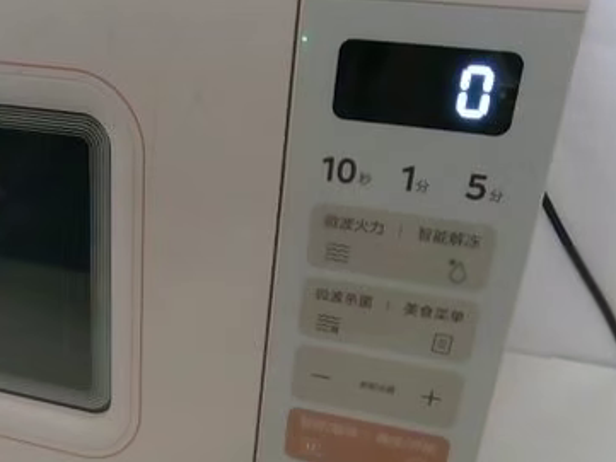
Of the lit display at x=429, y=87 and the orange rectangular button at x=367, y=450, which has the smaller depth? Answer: lit display
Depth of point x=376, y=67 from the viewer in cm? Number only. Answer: 20.9
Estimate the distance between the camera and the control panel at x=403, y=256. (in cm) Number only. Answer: 22.5
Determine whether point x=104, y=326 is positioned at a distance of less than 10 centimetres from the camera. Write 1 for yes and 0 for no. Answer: 0
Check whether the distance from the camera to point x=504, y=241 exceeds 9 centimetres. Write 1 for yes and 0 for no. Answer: 1
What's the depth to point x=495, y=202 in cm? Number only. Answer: 21.6
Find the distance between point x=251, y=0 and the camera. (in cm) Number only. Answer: 20.9
